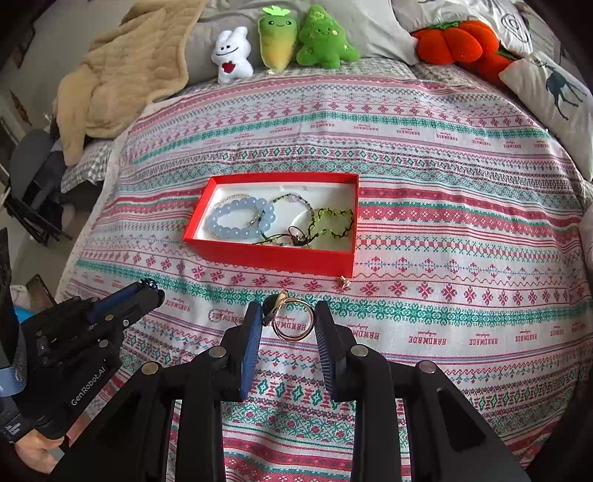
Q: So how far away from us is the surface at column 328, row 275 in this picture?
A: Estimated at 23.7 cm.
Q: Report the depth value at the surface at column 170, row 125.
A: 45.1 cm, roughly.
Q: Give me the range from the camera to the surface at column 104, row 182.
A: 55.9 cm.
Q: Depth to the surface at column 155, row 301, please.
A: Close to 16.0 cm.
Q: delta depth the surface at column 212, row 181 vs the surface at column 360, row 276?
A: About 4.1 cm further away.
